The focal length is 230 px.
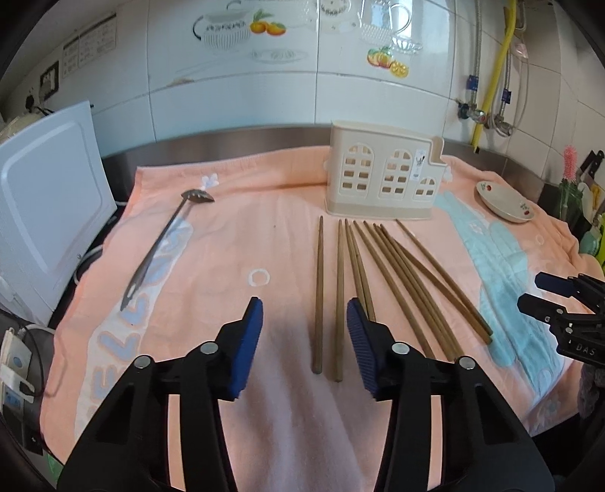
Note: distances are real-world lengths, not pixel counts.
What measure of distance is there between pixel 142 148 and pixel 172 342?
1.272ft

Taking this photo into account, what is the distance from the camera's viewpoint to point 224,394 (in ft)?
0.205

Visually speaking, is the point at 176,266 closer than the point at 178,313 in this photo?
No

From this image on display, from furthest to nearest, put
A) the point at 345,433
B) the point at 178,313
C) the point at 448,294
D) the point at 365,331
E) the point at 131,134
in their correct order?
the point at 131,134
the point at 448,294
the point at 178,313
the point at 345,433
the point at 365,331

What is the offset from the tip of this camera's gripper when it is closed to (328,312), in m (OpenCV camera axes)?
(0.024, 0.034, 0.097)

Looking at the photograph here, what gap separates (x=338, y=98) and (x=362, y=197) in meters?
0.220

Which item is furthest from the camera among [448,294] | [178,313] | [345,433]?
[448,294]

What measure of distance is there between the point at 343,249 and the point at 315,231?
52 mm

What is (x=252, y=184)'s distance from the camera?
40.8cm

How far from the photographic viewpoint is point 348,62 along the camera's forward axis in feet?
1.113

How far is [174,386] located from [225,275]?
202 millimetres

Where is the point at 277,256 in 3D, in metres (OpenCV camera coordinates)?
(-0.034, 0.015, 0.288)

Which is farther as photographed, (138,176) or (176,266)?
(138,176)

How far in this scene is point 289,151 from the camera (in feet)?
1.342

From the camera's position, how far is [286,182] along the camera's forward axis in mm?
421

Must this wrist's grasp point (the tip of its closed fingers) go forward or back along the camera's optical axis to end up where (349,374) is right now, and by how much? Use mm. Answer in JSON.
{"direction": "forward", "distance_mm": 45}

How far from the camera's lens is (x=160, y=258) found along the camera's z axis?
26.2 cm

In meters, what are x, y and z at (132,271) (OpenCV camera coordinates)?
(-0.226, 0.036, 0.244)

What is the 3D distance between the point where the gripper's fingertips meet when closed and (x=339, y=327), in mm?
99

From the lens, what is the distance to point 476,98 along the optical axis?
390mm

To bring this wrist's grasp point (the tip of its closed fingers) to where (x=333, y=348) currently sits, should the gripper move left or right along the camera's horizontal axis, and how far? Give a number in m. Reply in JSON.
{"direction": "right", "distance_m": 0.026}

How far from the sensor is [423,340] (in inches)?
7.68

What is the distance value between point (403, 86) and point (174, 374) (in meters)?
0.558

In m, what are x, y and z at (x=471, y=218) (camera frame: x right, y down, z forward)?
(0.343, -0.053, 0.389)

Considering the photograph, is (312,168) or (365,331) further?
(312,168)

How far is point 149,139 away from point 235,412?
0.486 m

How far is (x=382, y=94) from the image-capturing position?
0.389m
